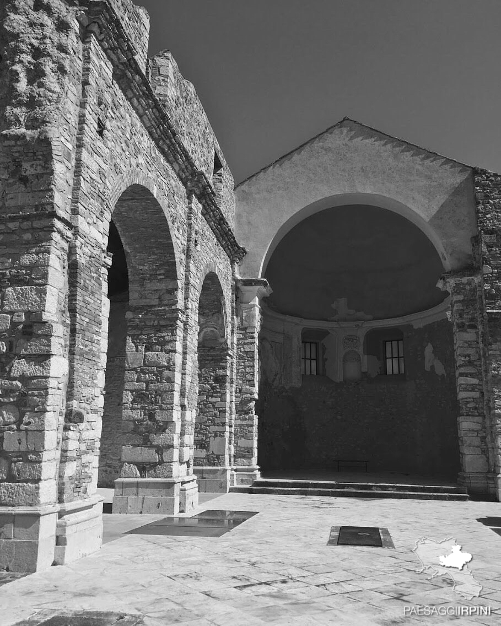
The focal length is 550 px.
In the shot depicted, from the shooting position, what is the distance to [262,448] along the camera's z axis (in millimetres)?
18172

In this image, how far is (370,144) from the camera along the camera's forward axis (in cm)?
1549

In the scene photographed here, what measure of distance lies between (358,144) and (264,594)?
1325 cm

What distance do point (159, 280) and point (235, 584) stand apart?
240 inches

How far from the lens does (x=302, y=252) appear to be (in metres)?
20.7

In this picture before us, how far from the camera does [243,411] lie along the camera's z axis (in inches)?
568

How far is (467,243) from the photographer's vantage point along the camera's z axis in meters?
14.2

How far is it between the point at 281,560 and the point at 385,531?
267cm

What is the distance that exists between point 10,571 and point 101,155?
4941 millimetres

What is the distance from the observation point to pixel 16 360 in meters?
5.90

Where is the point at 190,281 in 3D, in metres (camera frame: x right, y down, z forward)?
(-1.16, -0.60, 10.62)

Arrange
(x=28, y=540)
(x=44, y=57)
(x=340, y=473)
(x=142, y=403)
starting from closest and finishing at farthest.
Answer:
(x=28, y=540) → (x=44, y=57) → (x=142, y=403) → (x=340, y=473)

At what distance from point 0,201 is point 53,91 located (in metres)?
1.41

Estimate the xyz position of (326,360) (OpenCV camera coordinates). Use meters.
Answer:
(2.84, 1.77, 20.69)

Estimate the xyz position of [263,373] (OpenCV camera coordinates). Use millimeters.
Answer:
(445, 2049, 18531)

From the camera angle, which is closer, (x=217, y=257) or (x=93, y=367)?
(x=93, y=367)

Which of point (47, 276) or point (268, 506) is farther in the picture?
point (268, 506)

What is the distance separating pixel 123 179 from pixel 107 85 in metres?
1.27

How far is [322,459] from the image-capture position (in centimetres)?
1950

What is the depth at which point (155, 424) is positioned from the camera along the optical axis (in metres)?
9.74

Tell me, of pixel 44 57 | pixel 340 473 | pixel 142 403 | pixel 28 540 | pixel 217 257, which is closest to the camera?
pixel 28 540

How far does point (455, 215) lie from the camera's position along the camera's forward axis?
1441 cm

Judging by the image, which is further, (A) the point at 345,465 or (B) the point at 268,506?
(A) the point at 345,465
